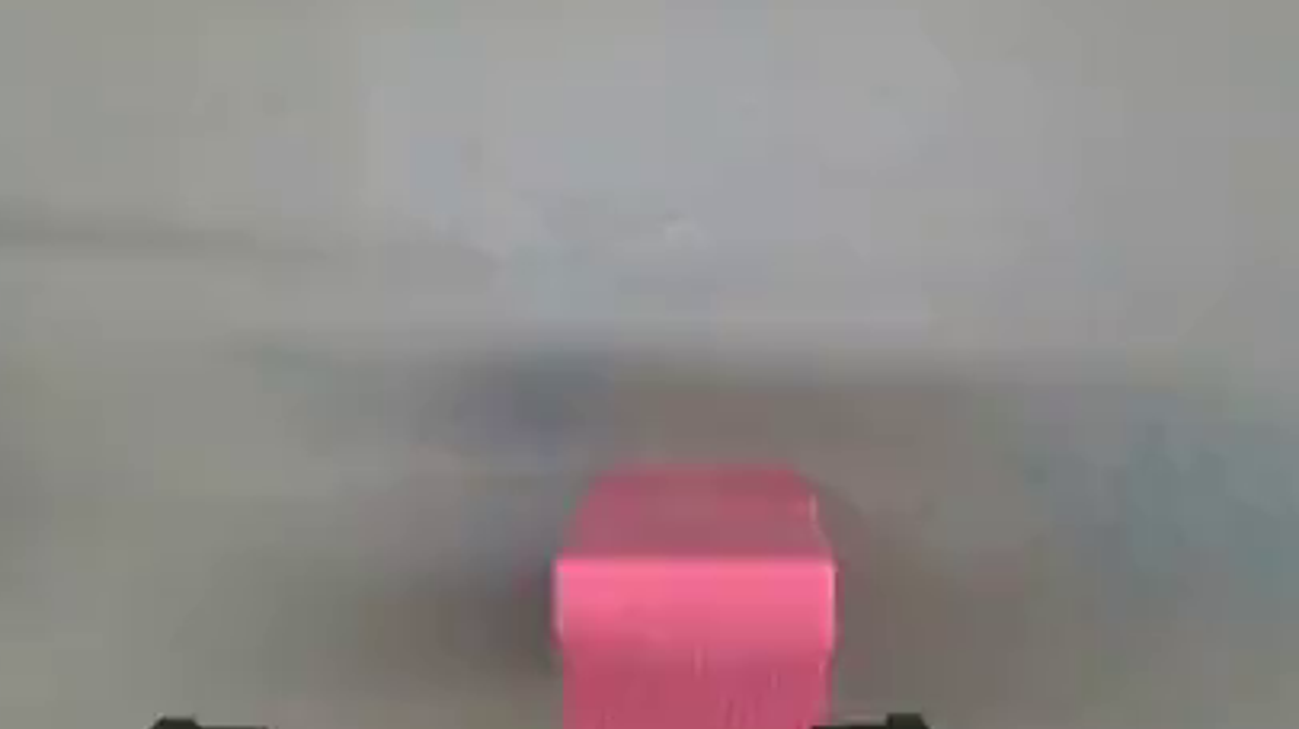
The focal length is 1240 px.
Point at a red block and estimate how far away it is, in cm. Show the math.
Pixel: (695, 567)
Edges: (561, 649), (830, 649)
Size in the image = 830 - 561 = 269 px
Actual size ≈ 5.7 cm
Depth = focal length · actual size / size in the image = 1240 · 5.7 / 269 = 26.3 cm
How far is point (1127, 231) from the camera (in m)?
0.371
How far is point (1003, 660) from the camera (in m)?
0.382
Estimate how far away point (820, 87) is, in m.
0.371
